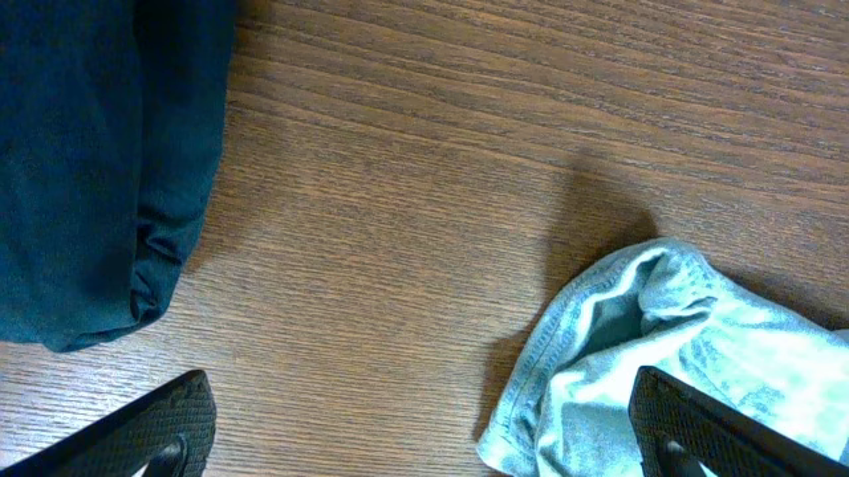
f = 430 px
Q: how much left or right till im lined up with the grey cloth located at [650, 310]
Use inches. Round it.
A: right: 3 in
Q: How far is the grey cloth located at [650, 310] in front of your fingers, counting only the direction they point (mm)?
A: around 55 mm
